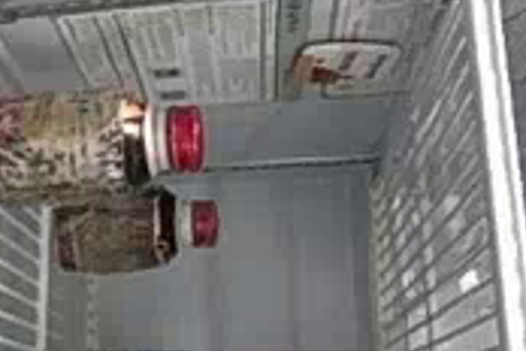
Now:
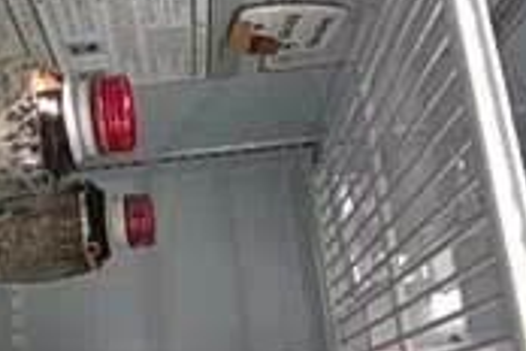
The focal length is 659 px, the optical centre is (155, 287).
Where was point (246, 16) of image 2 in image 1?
[309, 52]
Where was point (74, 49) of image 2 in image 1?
[157, 73]
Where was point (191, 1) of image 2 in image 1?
[261, 39]
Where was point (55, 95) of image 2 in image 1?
[138, 121]
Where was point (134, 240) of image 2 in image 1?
[198, 240]
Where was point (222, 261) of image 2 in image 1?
[280, 264]
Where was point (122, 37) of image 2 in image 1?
[200, 65]
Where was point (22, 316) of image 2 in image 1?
[96, 301]
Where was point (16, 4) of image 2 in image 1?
[111, 38]
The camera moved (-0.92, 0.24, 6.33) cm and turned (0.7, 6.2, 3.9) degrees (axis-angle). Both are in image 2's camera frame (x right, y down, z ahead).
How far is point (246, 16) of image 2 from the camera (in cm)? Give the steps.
Match in image 1: (309, 52)
Lens distortion: small
Corrected for the turn = (309, 52) rotated by (-0.7, -6.2, -3.9) degrees = (219, 58)
Parallax in y = 58 - 16 = 42 px
Pixels from centre = 58 - 287 = -229 px
Depth = (focal length × move down - pixels from centre × move ahead) / parallax = (659 × 0.24 - (-229) × 6.33) / 42 = (158.16 - (-1449.57)) / 42 = 1607.73 / 42 = 38.3 cm
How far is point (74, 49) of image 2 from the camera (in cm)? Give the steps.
Match in image 1: (157, 73)
Lens distortion: small
Corrected for the turn = (157, 73) rotated by (-0.7, -6.2, -3.9) degrees = (71, 83)
Parallax in y = 83 - 49 = 34 px
Pixels from centre = 83 - 287 = -204 px
Depth = (focal length × move down - pixels from centre × move ahead) / parallax = (659 × 0.24 - (-204) × 6.33) / 34 = (158.16 - (-1291.32)) / 34 = 1449.48 / 34 = 42.6 cm
